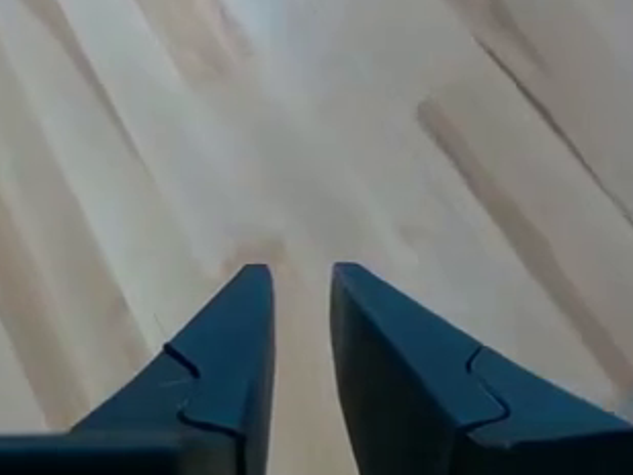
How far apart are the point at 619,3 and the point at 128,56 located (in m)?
0.253

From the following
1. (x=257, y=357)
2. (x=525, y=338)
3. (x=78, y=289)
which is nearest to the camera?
(x=257, y=357)

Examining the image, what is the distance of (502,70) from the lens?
0.312m

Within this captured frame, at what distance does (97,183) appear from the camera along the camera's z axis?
367 mm

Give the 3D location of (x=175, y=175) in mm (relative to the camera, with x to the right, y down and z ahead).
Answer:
(-77, -34, 354)

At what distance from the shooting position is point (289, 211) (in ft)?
1.091

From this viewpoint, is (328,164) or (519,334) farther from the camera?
(328,164)

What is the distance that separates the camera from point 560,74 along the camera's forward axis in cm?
30.4

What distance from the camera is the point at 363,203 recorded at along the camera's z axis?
1.058 feet

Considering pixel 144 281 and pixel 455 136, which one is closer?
pixel 455 136

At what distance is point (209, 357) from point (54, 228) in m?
0.329

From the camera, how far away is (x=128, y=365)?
1.135 ft

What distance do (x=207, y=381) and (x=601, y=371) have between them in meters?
0.253

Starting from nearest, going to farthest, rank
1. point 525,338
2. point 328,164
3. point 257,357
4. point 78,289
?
point 257,357
point 525,338
point 328,164
point 78,289

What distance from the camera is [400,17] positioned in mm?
329

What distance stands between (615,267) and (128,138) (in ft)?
0.819

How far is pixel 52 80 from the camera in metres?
0.387

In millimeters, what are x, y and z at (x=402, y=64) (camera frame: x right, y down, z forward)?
(41, -85, 326)

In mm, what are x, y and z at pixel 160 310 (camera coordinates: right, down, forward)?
(-82, 37, 345)

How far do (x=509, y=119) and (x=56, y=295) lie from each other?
0.254 m

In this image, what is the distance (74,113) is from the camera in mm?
379

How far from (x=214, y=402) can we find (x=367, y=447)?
31mm
